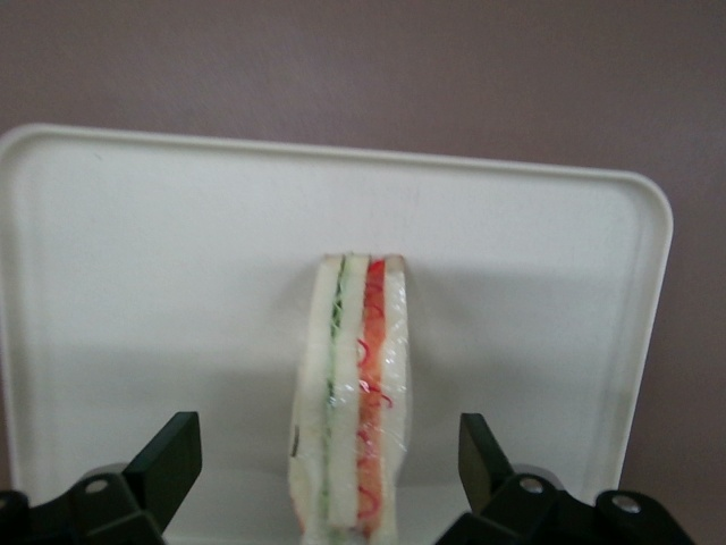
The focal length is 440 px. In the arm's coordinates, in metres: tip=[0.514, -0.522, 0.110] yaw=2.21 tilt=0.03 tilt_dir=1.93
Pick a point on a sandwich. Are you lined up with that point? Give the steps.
Sandwich: at (353, 397)
Going straight down, the gripper lands at: (336, 389)
Offset right in the image ≈ 0.008 m
Offset up in the image ≈ -0.004 m
Image right, in the arm's axes = (cos(yaw), sin(yaw)) = (cos(2.21), sin(2.21)) = (-0.597, 0.803)
Image up, in the arm's axes = (-sin(yaw), cos(yaw)) = (-0.803, -0.597)
Move = offset right * image right + offset up * image up = 0.008 * (-0.597, 0.803) + (-0.004) * (-0.803, -0.597) = (-0.002, 0.009) m
Goal = tip + move = (0.514, -0.522) + (-0.002, 0.009) = (0.512, -0.513) m
Distance to move = sqrt((-0.002)^2 + 0.009^2) = 0.009 m
Lined up (within 0.02 m)? 0.009 < 0.02, so yes
